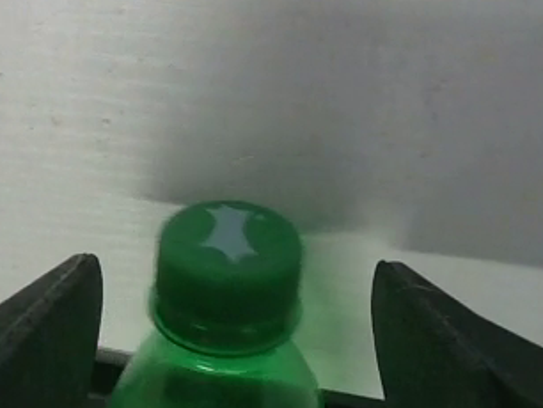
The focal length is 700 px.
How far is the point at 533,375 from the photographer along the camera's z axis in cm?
8.5

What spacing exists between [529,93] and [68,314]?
0.094 meters

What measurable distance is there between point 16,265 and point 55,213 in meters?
0.026

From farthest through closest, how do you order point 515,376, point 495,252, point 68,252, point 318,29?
point 68,252
point 495,252
point 318,29
point 515,376

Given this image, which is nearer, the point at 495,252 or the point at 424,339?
the point at 424,339

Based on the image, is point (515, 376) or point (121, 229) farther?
point (121, 229)

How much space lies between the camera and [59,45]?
0.145 meters

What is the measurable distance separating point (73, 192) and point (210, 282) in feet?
0.155

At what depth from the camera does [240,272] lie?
147 millimetres

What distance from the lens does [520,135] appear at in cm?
13.9

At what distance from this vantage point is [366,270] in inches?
6.60

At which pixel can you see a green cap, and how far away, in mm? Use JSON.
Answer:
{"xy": [228, 252], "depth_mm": 149}

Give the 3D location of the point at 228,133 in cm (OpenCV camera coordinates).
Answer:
(-0.9, -1.5, 15.1)

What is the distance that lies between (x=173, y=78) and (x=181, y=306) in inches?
1.89

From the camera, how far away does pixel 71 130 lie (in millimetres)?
159

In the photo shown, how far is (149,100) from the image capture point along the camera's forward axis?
0.149 metres

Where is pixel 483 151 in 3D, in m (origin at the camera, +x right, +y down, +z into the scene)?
(0.043, -0.011, 0.142)

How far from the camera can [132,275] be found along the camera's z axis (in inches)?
7.26
